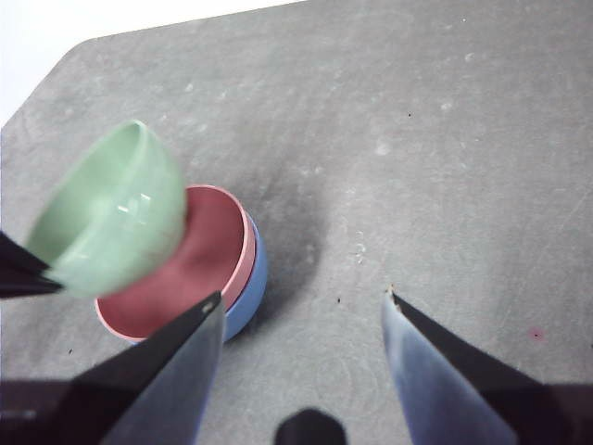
Operator: Identify the one closer to the camera: the spot at pixel 196,190 or the green bowl at 107,217.
Options: the spot at pixel 196,190 | the green bowl at 107,217
Robot: the green bowl at 107,217
Operator: If you stretched a string from the green bowl at 107,217 straight to the red bowl at 175,274, how long would it be?
Options: 6 in | 30 in | 14 in
Robot: 6 in
Operator: What's the depth to the red bowl at 175,274?
Options: 27 in | 17 in
Robot: 17 in
Operator: Checking: how far is the spot at pixel 358,377 from the spot at pixel 77,184?
Options: 6 in | 12 in
Robot: 12 in
Operator: Looking at this photo, is the spot at pixel 196,286 or the spot at pixel 175,213 farther from where the picture was taken?
Options: the spot at pixel 175,213 | the spot at pixel 196,286
Robot: the spot at pixel 196,286
Operator: I'd like the distance from the camera to the spot at pixel 358,377.
Options: 7 in | 13 in
Robot: 13 in
Operator: Distance of the spot at pixel 77,184 from the lens?
Options: 55 in | 15 in | 29 in | 8 in
Robot: 15 in
Operator: Distance of the spot at pixel 34,251 from the lens?
Options: 13 in | 24 in
Robot: 13 in
